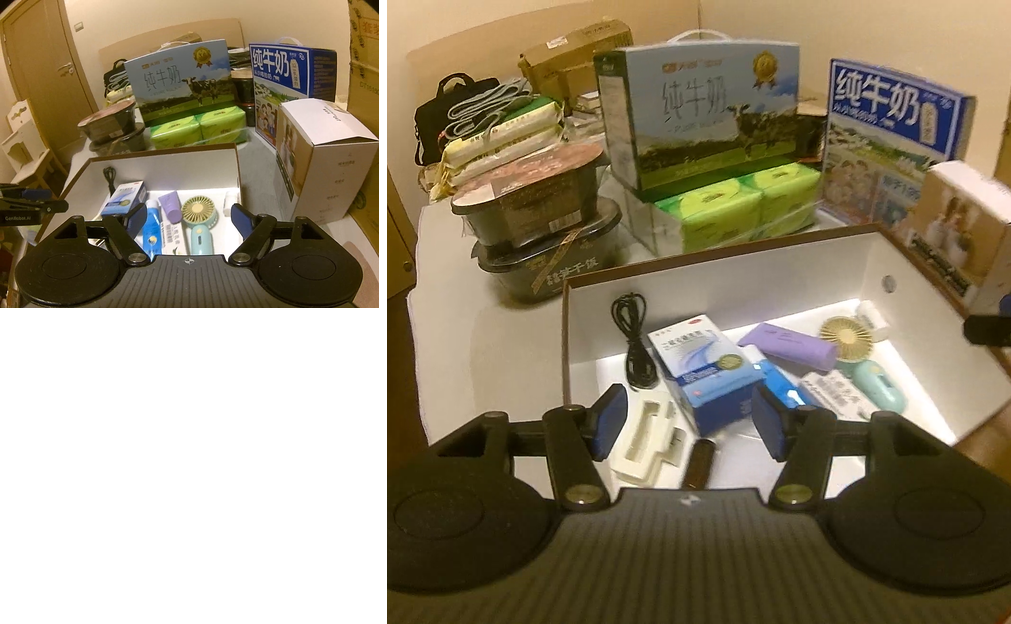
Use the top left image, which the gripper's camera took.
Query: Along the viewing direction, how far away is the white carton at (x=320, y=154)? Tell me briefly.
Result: Somewhere near 16.4 cm.
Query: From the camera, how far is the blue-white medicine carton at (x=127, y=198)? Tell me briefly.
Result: Roughly 34.0 cm from the viewpoint.
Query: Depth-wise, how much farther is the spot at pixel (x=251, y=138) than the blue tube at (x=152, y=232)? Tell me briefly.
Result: Looks like 19.8 cm.
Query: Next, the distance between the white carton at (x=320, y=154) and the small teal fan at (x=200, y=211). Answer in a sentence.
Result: They're about 21.8 cm apart.
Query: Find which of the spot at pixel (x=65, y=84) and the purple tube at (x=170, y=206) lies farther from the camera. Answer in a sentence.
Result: The farther one is the spot at pixel (x=65, y=84).
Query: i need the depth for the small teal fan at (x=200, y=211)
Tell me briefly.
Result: 30.9 cm from the camera.
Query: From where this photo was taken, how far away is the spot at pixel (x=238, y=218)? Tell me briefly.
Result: Approximately 11.7 cm.
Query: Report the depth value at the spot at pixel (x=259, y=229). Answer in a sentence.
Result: It's 7.6 cm away.
